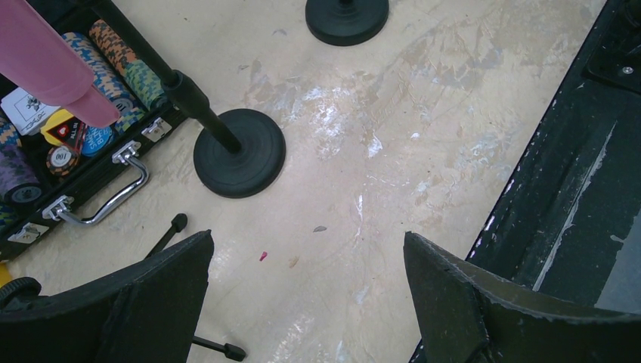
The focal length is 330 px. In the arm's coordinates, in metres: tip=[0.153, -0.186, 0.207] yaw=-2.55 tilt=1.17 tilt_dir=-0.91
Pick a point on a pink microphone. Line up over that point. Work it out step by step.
Pink microphone: pixel (41, 64)
Going straight down, the gripper lands at: (344, 268)
Gap right in the image ≈ -0.128 m
Gap up in the image ≈ 0.081 m
Image right, in the arm's axes = (cos(yaw), sin(yaw)) = (cos(-2.55), sin(-2.55)) = (-0.830, -0.558)
Image up, in the arm's axes = (-sin(yaw), cos(yaw)) = (0.558, -0.830)
Move = gap right × image right + gap up × image up = -0.128 × (-0.830, -0.558) + 0.081 × (0.558, -0.830) = (0.151, 0.004) m
Target = tip + move = (0.153, -0.186) + (0.151, 0.004) = (0.304, -0.182) m
Distance to move = √(0.151² + 0.004²) = 0.151 m
Lined up already (within 0.02 m)? 0.151 ≥ 0.02, so no
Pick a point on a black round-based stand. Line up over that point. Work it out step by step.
Black round-based stand: pixel (345, 22)
Going straight down, the gripper lands at: (344, 268)
Gap right in the image ≈ 0.009 m
Gap up in the image ≈ 0.300 m
Image right, in the arm's axes = (cos(yaw), sin(yaw)) = (cos(-2.55), sin(-2.55)) = (-0.830, -0.558)
Image up, in the arm's axes = (-sin(yaw), cos(yaw)) = (0.558, -0.830)
Move = gap right × image right + gap up × image up = 0.009 × (-0.830, -0.558) + 0.300 × (0.558, -0.830) = (0.160, -0.254) m
Target = tip + move = (0.153, -0.186) + (0.160, -0.254) = (0.313, -0.440) m
Distance to move = √(0.160² + (-0.254)²) = 0.300 m
Lined up already (within 0.02 m)? 0.300 ≥ 0.02, so no
